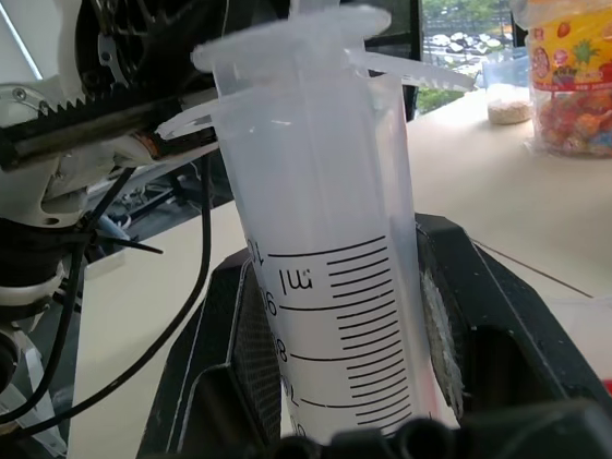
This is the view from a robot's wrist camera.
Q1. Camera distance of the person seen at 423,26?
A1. No person visible.

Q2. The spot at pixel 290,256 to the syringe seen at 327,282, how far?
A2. Approx. 8 mm.

